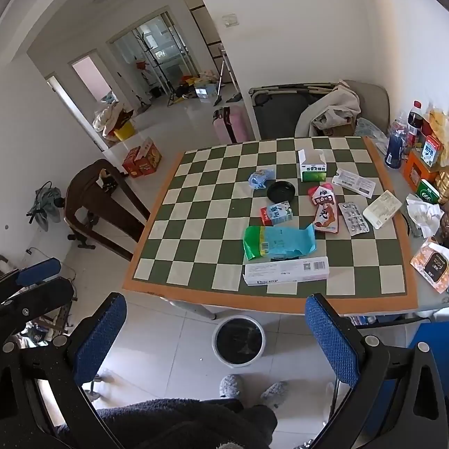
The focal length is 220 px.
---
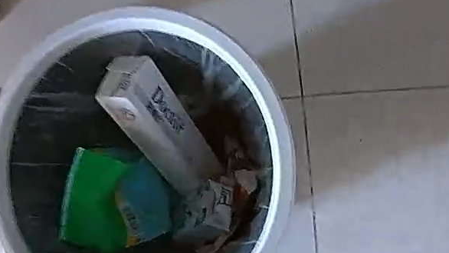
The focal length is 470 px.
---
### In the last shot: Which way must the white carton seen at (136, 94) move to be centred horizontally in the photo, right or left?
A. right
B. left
A

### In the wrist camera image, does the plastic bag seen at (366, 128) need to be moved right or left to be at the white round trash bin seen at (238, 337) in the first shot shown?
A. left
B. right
A

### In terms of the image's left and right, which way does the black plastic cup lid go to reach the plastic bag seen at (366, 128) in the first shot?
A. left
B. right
B

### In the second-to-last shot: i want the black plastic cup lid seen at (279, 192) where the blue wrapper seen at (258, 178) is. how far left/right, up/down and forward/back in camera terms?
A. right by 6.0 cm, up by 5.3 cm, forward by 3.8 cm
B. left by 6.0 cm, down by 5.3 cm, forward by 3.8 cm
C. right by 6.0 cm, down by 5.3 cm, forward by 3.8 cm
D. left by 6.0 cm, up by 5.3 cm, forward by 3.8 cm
D

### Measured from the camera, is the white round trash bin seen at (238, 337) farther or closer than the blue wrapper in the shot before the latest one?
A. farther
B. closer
A

